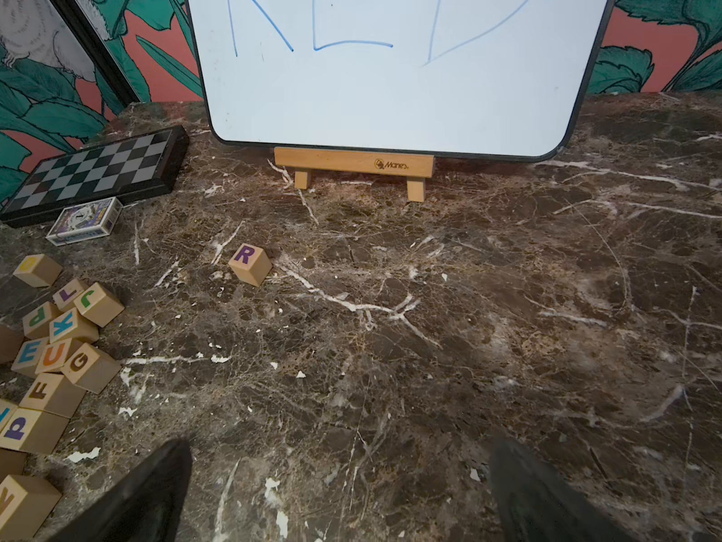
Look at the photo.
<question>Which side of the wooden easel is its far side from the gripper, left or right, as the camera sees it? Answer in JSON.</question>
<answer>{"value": "right"}</answer>
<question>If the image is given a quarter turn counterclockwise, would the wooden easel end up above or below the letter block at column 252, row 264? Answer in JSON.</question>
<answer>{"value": "above"}</answer>
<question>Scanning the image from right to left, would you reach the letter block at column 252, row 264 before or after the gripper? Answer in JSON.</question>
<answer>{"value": "after"}</answer>
